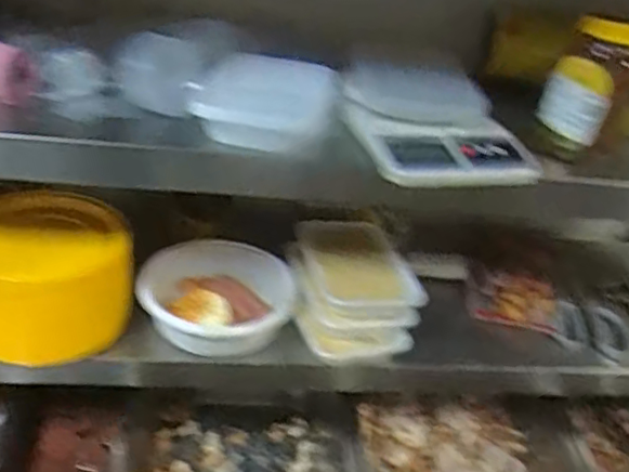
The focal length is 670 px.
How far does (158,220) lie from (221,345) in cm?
19.7

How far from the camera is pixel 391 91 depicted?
66.4 cm

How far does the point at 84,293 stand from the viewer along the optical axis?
65.7 centimetres

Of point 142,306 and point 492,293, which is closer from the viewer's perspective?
point 142,306

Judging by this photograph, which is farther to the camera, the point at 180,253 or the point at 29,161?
the point at 180,253

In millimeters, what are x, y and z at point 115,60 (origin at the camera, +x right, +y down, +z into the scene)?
(-191, -168, 640)

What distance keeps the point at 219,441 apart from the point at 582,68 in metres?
0.653

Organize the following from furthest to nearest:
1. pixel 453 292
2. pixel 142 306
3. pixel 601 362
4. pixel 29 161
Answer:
1. pixel 453 292
2. pixel 601 362
3. pixel 142 306
4. pixel 29 161

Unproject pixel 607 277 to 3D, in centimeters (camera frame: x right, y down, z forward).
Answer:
(48.5, 6.9, 109.6)

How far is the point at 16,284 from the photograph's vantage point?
624 millimetres

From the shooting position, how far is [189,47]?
0.677m

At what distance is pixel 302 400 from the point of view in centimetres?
97.1

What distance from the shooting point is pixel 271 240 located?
2.864 feet

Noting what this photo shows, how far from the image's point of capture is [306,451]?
92.5cm

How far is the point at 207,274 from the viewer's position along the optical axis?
793mm

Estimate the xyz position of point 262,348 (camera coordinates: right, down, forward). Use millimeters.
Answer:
(-57, 124, 736)

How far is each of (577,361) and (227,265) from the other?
442 millimetres

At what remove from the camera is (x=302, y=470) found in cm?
89.8

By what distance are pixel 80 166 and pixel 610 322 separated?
26.43 inches

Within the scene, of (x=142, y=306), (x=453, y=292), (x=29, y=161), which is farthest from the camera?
(x=453, y=292)

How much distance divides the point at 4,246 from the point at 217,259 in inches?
9.00

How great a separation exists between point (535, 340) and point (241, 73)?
0.482 metres

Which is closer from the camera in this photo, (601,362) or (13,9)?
(601,362)
